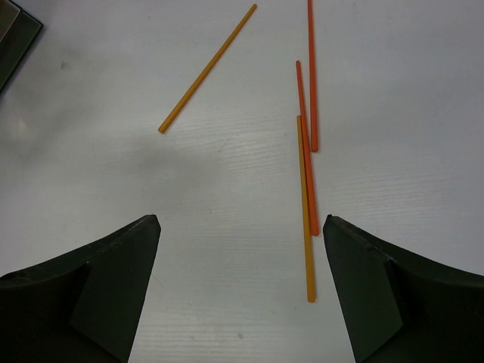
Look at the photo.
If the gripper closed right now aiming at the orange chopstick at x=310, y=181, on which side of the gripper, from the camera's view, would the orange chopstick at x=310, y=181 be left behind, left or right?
right
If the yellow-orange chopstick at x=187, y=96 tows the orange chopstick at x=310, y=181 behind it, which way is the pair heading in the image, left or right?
left
